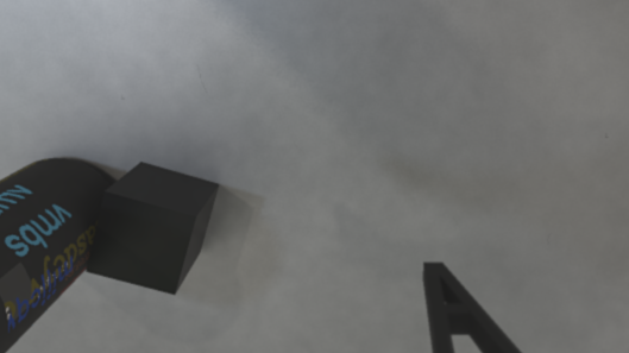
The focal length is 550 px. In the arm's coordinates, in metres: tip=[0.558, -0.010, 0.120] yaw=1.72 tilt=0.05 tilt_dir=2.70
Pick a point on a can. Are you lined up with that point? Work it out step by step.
Can: pixel (20, 254)
Spot straight below the gripper: (292, 104)
Error right in the image ≈ -0.086 m
Error up in the image ≈ -0.037 m
Image right, in the arm's axes = (cos(yaw), sin(yaw)) = (cos(1.72), sin(1.72)) = (-0.149, 0.989)
Image up, in the arm's axes = (-sin(yaw), cos(yaw)) = (-0.989, -0.149)
Move = error right * image right + error up * image up = -0.086 * (-0.149, 0.989) + (-0.037) * (-0.989, -0.149) = (0.049, -0.080) m
New position = tip + move = (0.558, -0.010) + (0.049, -0.080) = (0.607, -0.090) m
Length of the move = sqrt(0.049^2 + (-0.080)^2) = 0.094 m
Lined up (within 0.02 m)? 0.094 >= 0.02, so no
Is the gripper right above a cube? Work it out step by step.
Cube: pixel (151, 227)
Spot straight below the gripper: (292, 104)
Error right in the image ≈ -0.055 m
Error up in the image ≈ -0.043 m
Image right, in the arm's axes = (cos(yaw), sin(yaw)) = (cos(1.72), sin(1.72)) = (-0.149, 0.989)
Image up, in the arm's axes = (-sin(yaw), cos(yaw)) = (-0.989, -0.149)
Move = error right * image right + error up * image up = -0.055 * (-0.149, 0.989) + (-0.043) * (-0.989, -0.149) = (0.051, -0.048) m
New position = tip + move = (0.558, -0.010) + (0.051, -0.048) = (0.609, -0.058) m
Length of the move = sqrt(0.051^2 + (-0.048)^2) = 0.070 m
Lined up (within 0.02 m)? 0.070 >= 0.02, so no
